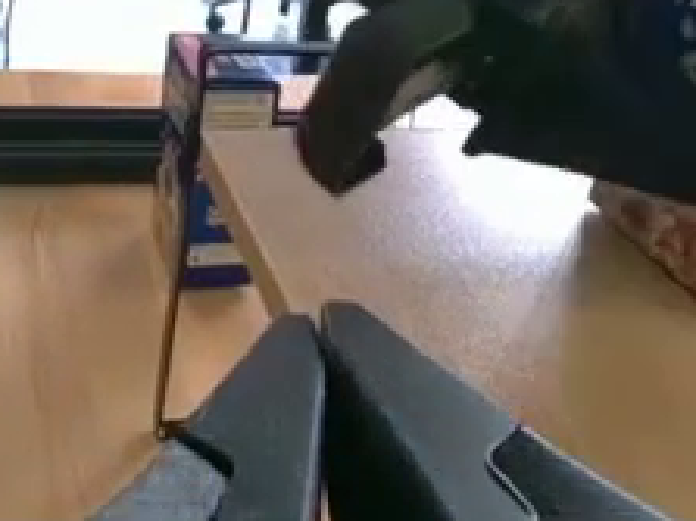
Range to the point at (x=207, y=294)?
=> About 0.545 m.
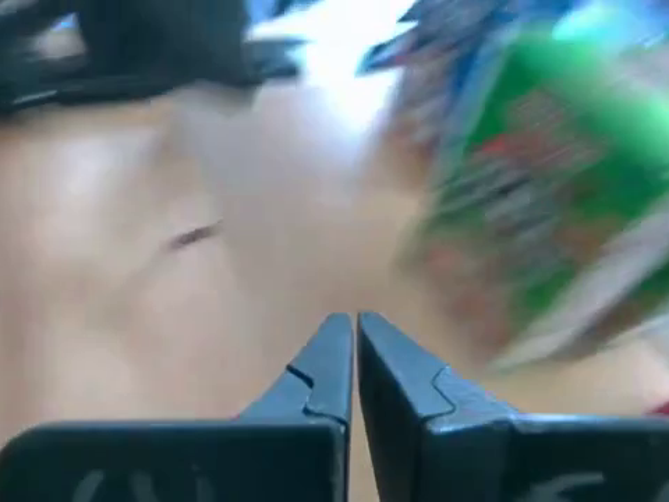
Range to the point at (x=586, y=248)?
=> About 0.135 m.
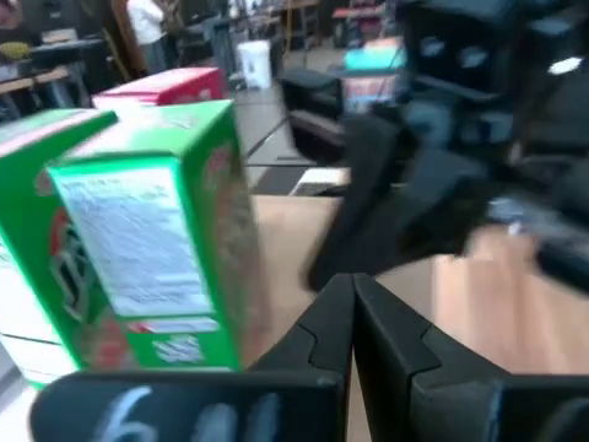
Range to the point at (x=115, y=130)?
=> About 0.151 m.
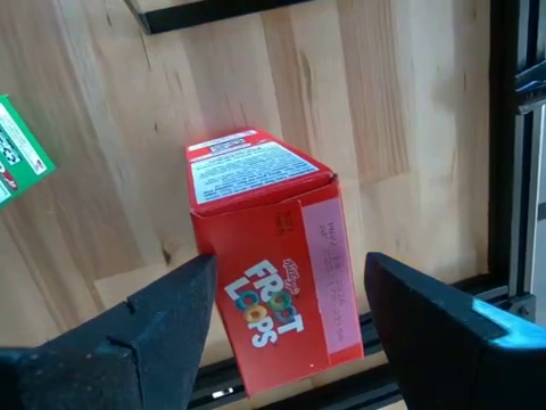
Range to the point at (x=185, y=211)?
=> About 0.218 m.
